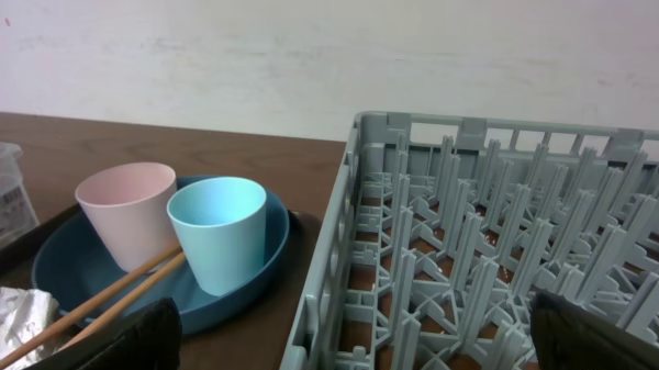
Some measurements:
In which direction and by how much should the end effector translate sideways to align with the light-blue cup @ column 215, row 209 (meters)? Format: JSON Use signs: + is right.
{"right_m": -0.118}

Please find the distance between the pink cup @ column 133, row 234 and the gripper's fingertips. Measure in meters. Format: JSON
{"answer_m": 0.267}

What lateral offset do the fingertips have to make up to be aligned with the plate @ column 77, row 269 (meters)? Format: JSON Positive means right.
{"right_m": -0.236}

